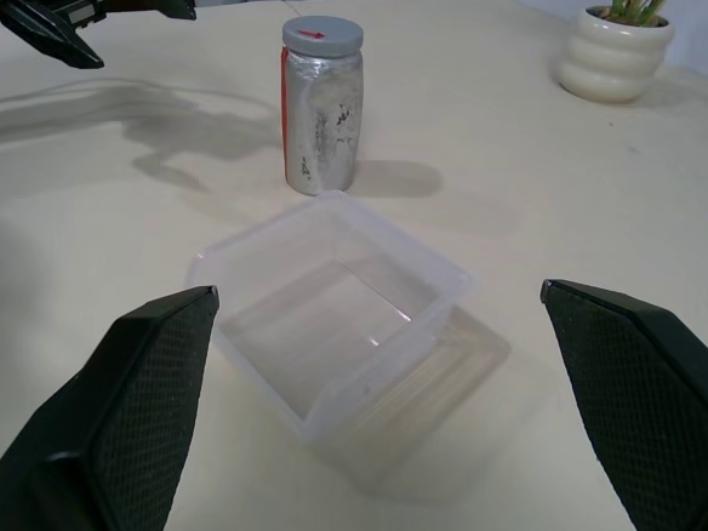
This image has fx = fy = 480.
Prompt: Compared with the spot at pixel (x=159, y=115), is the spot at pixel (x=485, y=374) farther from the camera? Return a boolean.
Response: False

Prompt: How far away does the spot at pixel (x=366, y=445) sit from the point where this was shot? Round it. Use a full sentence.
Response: The spot at pixel (x=366, y=445) appears at a camera distance of 8 in.

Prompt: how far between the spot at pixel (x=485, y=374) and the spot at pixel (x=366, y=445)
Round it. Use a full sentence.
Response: The distance separating the spot at pixel (x=485, y=374) and the spot at pixel (x=366, y=445) is roughly 3 in.

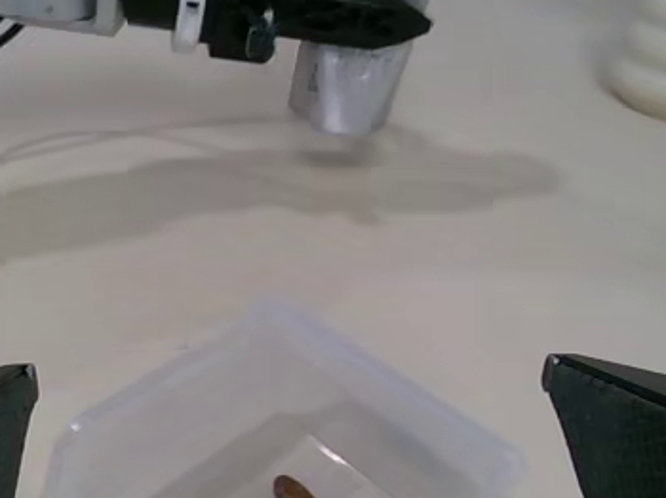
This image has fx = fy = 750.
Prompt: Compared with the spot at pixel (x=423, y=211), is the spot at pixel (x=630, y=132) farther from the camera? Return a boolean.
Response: True

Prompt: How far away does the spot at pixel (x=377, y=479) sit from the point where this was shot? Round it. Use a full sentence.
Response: The spot at pixel (x=377, y=479) appears at a camera distance of 11 in.

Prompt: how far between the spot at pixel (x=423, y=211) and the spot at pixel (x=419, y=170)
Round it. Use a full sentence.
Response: The distance separating the spot at pixel (x=423, y=211) and the spot at pixel (x=419, y=170) is roughly 2 in.

